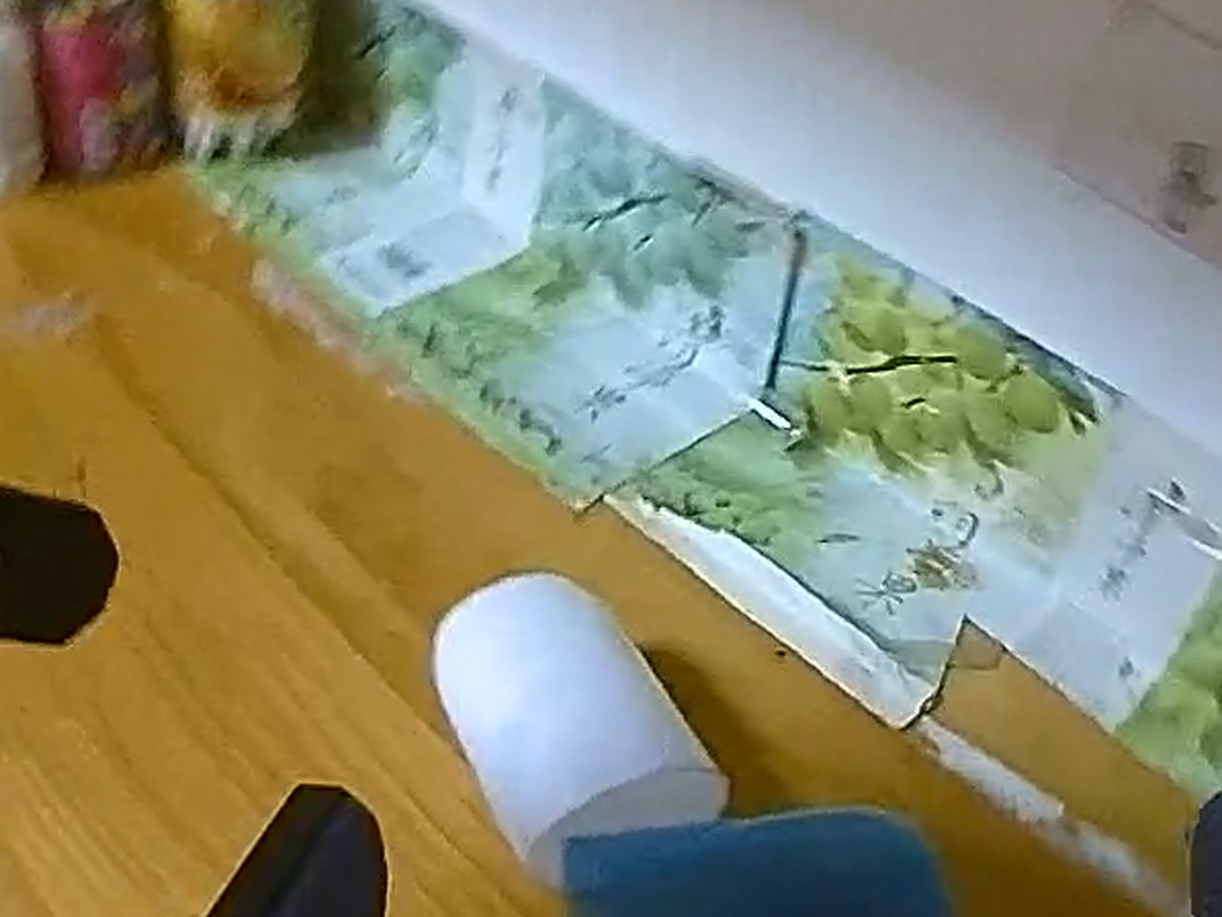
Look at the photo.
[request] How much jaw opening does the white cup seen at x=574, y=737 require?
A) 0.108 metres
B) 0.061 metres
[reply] B)
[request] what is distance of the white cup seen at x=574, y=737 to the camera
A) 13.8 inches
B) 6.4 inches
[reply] A)
